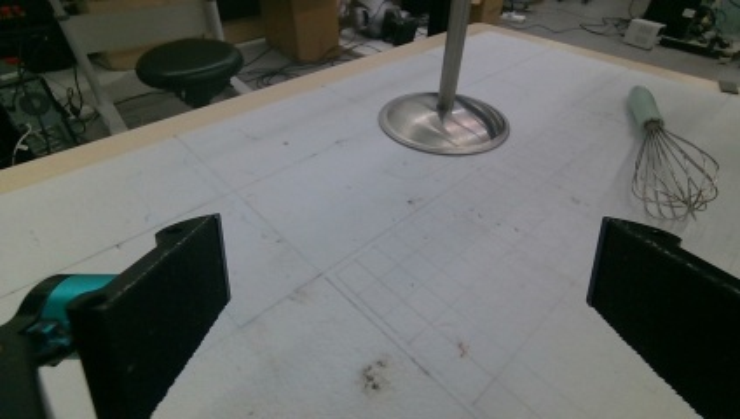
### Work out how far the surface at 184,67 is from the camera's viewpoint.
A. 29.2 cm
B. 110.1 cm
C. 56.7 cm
B

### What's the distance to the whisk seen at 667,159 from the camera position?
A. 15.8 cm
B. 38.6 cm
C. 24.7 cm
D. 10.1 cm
B

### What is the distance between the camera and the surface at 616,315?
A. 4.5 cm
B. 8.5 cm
B

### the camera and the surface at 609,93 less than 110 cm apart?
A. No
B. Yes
B

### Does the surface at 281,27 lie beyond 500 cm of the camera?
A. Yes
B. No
B

